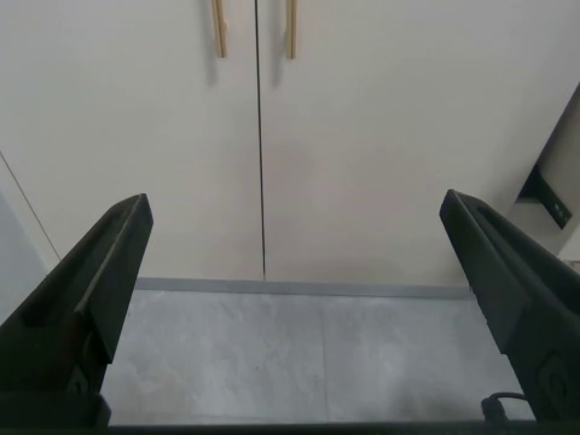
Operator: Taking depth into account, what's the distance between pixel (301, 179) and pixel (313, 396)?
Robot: 0.388 meters
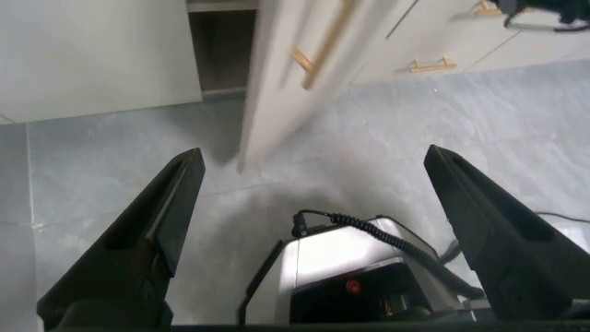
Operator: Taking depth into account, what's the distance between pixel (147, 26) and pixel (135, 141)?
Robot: 0.326 meters
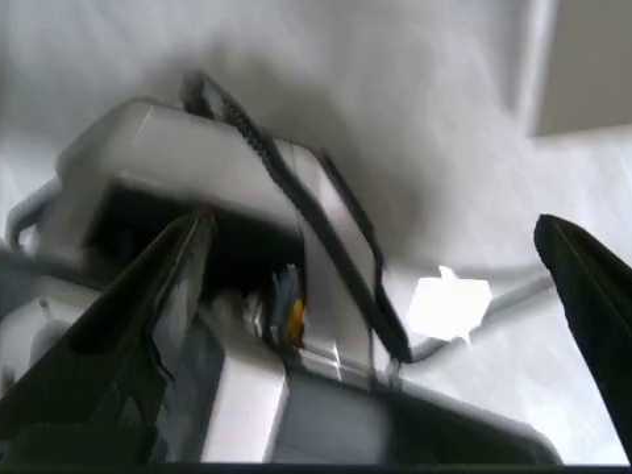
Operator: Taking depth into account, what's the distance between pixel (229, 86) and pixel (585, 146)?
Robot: 0.588 meters
